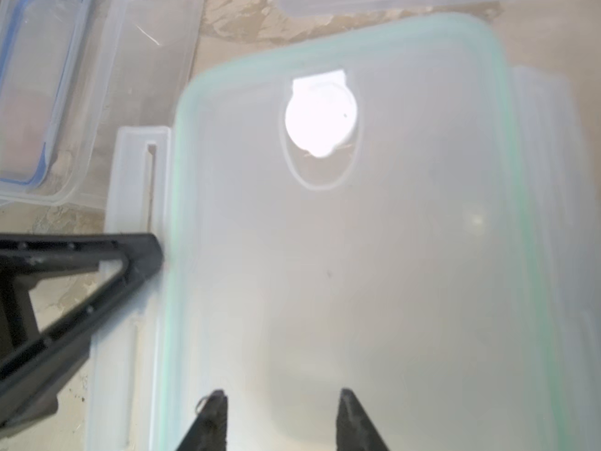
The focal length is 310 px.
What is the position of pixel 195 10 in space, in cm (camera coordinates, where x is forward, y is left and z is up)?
(30.8, 10.5, 19.7)

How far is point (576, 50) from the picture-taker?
19.4 centimetres

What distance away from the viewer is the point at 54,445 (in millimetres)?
256

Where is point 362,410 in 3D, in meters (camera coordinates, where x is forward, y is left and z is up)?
(0.085, -0.017, -0.047)

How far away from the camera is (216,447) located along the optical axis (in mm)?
80

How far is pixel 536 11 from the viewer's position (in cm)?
20.4

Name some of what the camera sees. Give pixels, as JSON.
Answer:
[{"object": "green-rimmed lid", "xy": [393, 251]}]

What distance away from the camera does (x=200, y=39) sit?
296mm

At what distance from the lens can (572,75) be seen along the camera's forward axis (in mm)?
191

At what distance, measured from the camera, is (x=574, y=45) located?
0.195 metres

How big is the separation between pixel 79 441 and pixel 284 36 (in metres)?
0.359

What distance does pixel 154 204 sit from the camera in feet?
0.477
